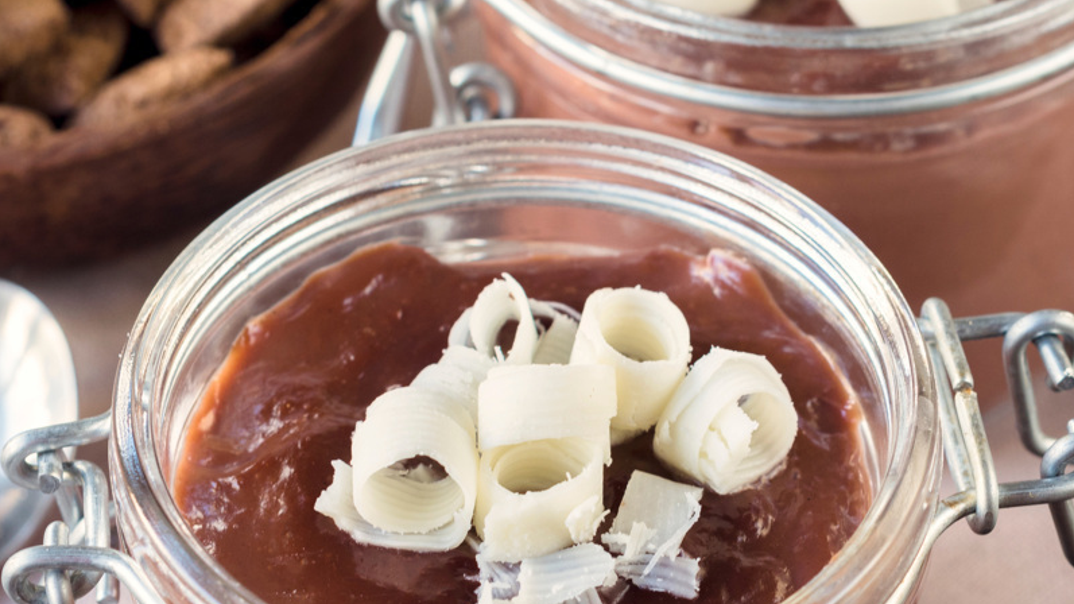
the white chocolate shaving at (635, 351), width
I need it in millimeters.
12 mm.
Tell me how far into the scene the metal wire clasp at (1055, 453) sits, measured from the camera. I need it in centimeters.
23.8 cm.
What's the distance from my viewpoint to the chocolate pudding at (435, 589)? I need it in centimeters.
23.4 cm.
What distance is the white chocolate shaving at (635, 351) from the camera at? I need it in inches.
9.9 in.
